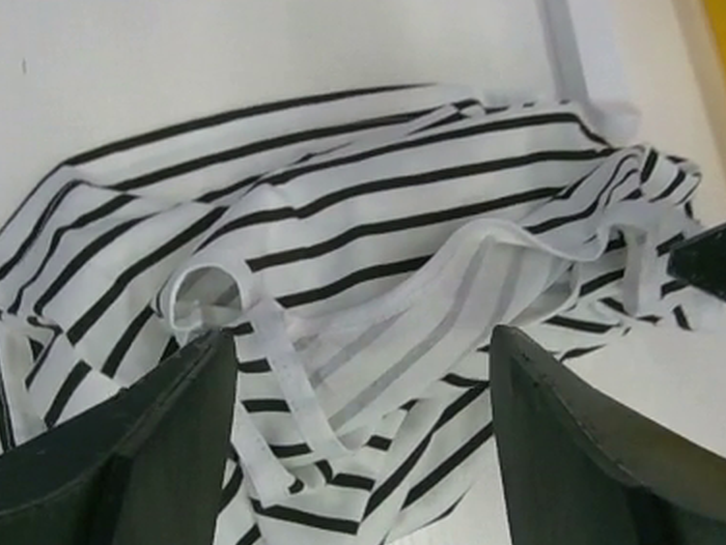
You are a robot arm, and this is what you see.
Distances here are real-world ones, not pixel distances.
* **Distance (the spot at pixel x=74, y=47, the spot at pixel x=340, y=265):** 16.1 centimeters
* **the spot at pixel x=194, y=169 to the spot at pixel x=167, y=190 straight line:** 1.7 centimeters
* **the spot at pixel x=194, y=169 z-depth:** 35.1 centimeters
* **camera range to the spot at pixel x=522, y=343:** 13.6 centimeters
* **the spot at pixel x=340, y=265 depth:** 32.3 centimeters
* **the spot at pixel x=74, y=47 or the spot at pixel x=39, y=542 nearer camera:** The spot at pixel x=39, y=542
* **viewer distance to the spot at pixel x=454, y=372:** 33.6 centimeters
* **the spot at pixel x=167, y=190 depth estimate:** 34.4 centimeters
